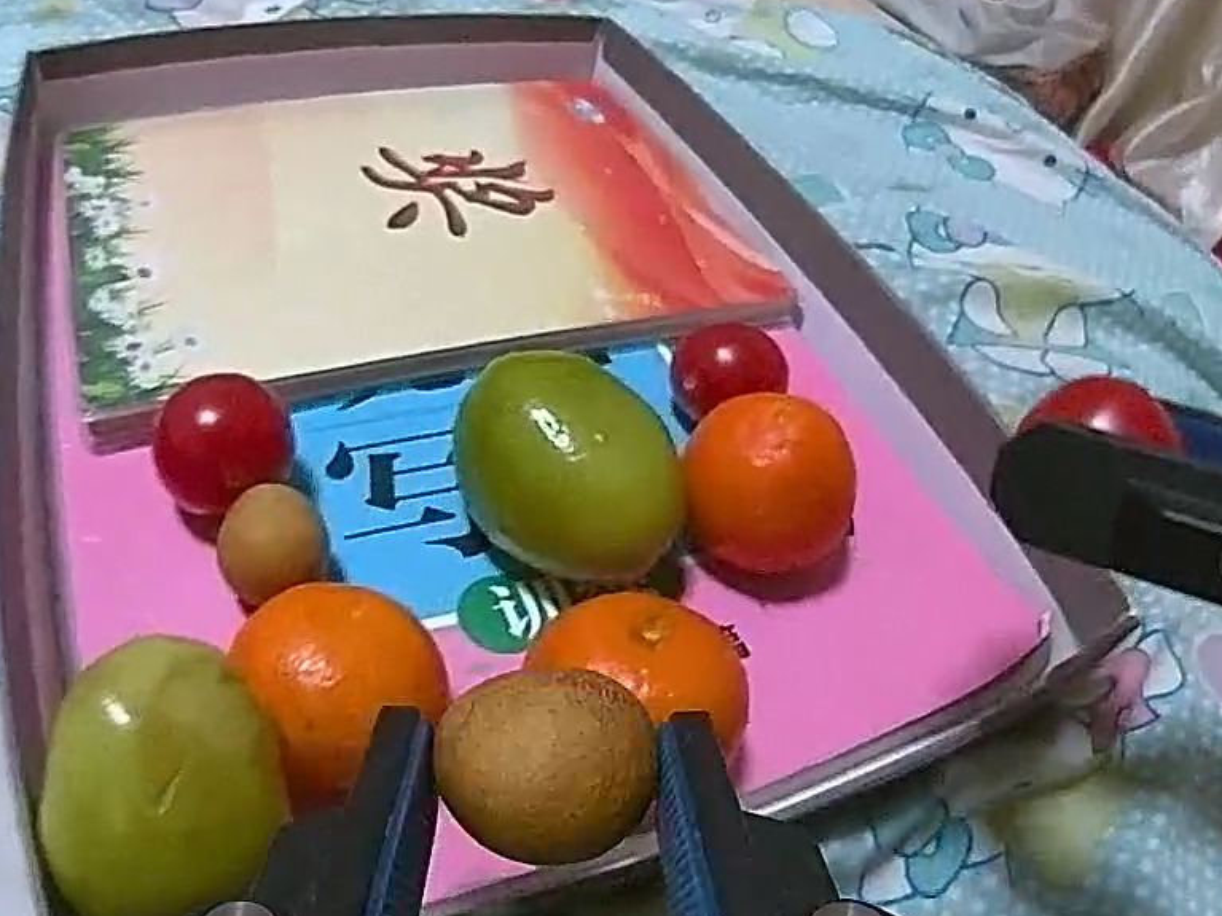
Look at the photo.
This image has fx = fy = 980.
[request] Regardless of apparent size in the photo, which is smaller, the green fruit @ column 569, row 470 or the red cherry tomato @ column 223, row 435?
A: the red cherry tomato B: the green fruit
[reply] A
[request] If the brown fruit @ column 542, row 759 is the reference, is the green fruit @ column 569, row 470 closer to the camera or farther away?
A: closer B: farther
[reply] B
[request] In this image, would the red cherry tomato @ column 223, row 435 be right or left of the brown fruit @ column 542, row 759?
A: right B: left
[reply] B
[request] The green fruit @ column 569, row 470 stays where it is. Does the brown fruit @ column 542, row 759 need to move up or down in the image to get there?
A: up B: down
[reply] A
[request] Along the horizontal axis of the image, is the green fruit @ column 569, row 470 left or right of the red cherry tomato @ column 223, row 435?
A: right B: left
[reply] A
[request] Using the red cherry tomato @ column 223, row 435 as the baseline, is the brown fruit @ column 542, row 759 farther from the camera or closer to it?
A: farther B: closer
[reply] B
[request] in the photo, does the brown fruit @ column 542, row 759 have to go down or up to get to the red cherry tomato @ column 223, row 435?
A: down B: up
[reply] B
